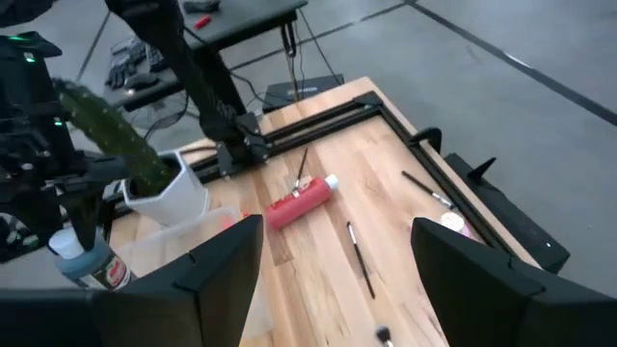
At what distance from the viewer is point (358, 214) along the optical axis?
628 mm

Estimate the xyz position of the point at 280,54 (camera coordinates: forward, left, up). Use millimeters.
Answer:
(2945, 270, 1133)

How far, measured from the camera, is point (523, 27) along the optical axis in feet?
7.950

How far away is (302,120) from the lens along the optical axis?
83.1 centimetres

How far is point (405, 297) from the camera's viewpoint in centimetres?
50.6

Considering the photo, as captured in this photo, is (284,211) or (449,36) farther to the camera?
(449,36)

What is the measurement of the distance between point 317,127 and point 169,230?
427 mm

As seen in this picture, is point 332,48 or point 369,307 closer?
point 369,307

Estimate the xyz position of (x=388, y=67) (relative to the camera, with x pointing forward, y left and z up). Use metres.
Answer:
(2.476, -0.629, 0.847)

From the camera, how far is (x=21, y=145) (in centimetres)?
28.2

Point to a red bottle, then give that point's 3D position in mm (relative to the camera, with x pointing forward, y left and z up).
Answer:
[302, 202], at (631, 13, -56)

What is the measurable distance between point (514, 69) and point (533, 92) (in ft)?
0.878

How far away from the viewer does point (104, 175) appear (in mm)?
306

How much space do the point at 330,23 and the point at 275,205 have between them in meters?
3.036

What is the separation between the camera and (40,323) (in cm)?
3.5

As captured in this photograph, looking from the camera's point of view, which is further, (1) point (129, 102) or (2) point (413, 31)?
(2) point (413, 31)

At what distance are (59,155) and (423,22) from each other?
3.115 metres

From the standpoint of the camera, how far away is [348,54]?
107.64 inches
